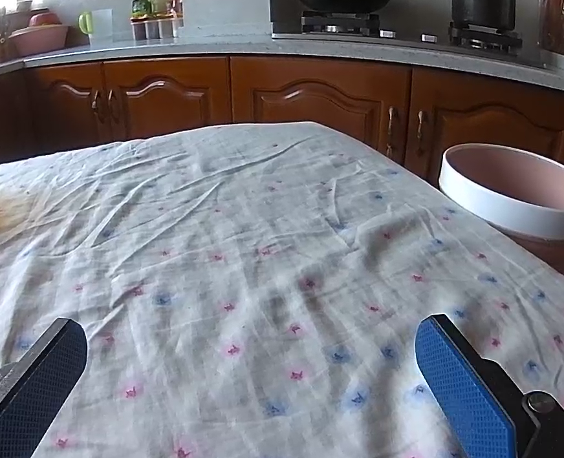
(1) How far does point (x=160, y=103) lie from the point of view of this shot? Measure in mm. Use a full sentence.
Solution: The distance from the camera to point (x=160, y=103) is 1074 mm.
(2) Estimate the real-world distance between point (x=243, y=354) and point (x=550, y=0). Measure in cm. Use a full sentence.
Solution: The vector from point (x=243, y=354) to point (x=550, y=0) has a length of 142.2 cm.
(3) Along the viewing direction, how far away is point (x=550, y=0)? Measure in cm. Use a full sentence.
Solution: The distance between the lens and point (x=550, y=0) is 93.6 cm.
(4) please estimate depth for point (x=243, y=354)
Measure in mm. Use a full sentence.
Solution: Looking through the camera, point (x=243, y=354) is about 213 mm away.
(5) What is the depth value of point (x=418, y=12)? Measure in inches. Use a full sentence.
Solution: The distance between the lens and point (x=418, y=12) is 46.1 in.
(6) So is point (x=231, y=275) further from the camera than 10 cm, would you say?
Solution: Yes
